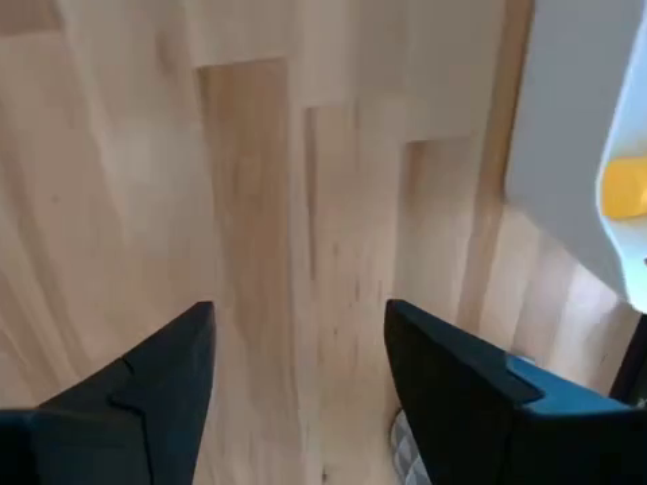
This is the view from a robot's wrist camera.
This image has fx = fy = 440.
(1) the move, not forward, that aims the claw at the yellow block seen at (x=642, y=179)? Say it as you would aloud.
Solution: right by one hundred seventy-five millimetres / up by ten millimetres
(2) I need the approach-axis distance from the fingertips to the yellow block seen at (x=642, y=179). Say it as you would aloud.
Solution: one hundred fifteen millimetres
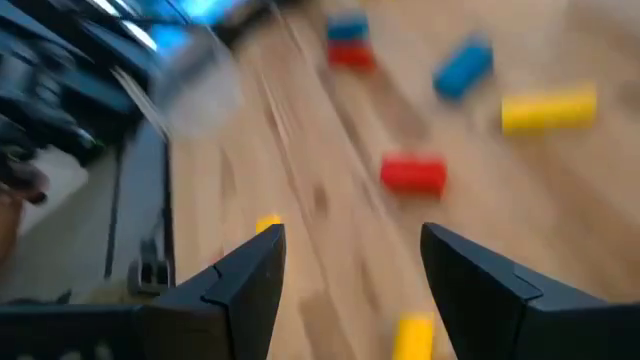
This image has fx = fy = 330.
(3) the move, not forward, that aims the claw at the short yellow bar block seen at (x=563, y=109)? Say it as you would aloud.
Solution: right by one hundred ninety-eight millimetres / up by fifteen millimetres
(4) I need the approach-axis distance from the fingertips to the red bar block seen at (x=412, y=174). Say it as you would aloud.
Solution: two hundred two millimetres
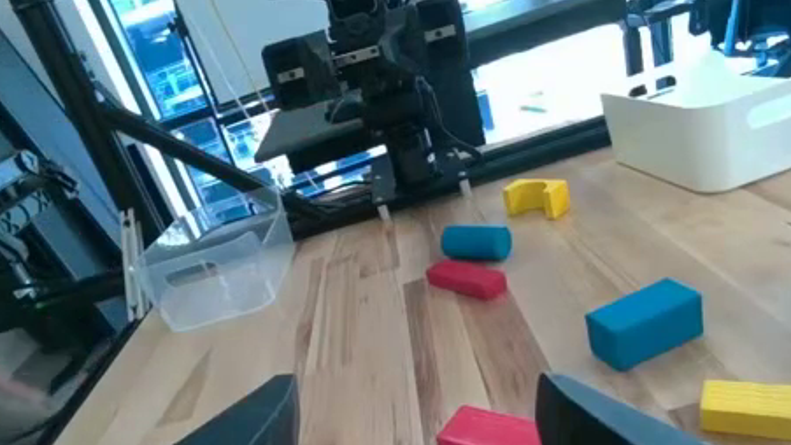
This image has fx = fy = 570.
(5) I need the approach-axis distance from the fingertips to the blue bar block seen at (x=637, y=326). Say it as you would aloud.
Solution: two hundred nine millimetres
